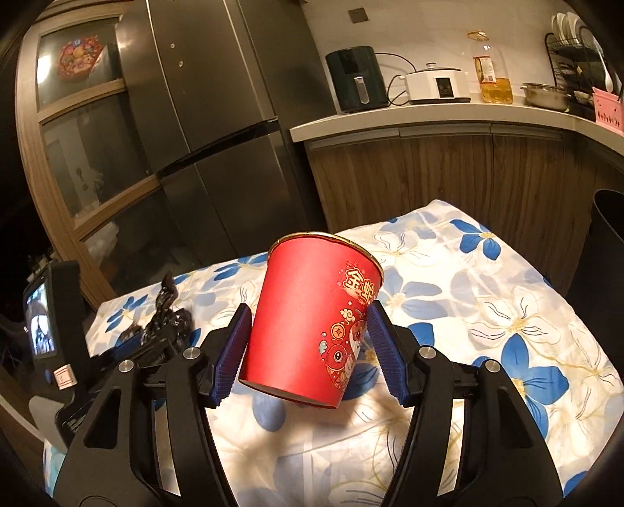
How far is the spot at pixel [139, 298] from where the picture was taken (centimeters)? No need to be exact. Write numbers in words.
thirty-five centimetres
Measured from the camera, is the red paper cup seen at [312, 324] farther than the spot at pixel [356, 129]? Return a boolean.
false
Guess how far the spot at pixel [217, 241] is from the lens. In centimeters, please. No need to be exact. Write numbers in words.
one hundred one centimetres
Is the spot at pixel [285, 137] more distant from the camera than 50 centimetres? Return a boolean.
true
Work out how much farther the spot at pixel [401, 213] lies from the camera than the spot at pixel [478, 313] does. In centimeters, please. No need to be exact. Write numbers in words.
fifty-eight centimetres
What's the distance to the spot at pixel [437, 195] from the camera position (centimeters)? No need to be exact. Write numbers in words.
sixty-six centimetres
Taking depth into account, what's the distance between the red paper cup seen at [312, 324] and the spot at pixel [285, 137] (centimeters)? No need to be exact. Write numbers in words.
seventy-two centimetres
